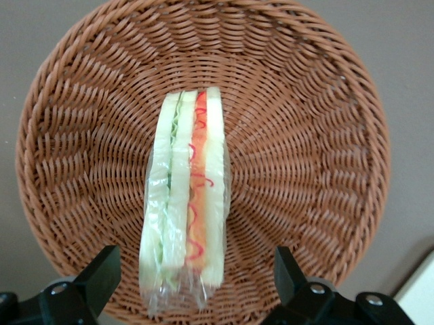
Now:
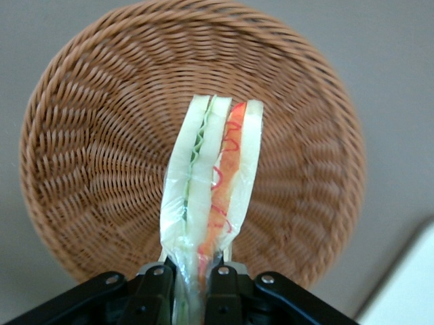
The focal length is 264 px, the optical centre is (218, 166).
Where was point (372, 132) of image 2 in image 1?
[388, 144]
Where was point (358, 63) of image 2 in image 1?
[380, 72]
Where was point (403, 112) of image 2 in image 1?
[420, 126]
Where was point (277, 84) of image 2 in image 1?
[300, 83]
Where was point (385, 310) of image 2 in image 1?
out of view
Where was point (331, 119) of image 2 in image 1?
[356, 123]
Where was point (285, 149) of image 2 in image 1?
[300, 153]
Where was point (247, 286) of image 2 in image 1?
on the gripper
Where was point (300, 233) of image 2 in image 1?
[310, 243]
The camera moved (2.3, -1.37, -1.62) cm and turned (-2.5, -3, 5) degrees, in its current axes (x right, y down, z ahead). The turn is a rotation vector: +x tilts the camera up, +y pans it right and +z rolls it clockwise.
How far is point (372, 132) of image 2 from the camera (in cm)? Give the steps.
In image 1: (388, 144)
Lens distortion: small
Without the rotation = (388, 144) rotated by (2.5, 3, -5) degrees = (406, 115)
Parallax in x = 406 - 372 = 34 px
Pixels from centre = 406 - 218 = 188 px
Depth = (focal length × move right - pixels from centre × move ahead) / parallax = (264 × 2.3 - 188 × (-1.62)) / 34 = (607.2 - (-304.56)) / 34 = 911.76 / 34 = 26.8 cm
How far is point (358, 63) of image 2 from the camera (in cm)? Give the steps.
In image 1: (380, 72)
Lens distortion: small
Without the rotation = (380, 72) rotated by (2.5, 3, -5) degrees = (393, 40)
Parallax in x = 393 - 358 = 35 px
Pixels from centre = 393 - 218 = 175 px
Depth = (focal length × move right - pixels from centre × move ahead) / parallax = (264 × 2.3 - 175 × (-1.62)) / 35 = (607.2 - (-283.5)) / 35 = 890.7 / 35 = 25.4 cm
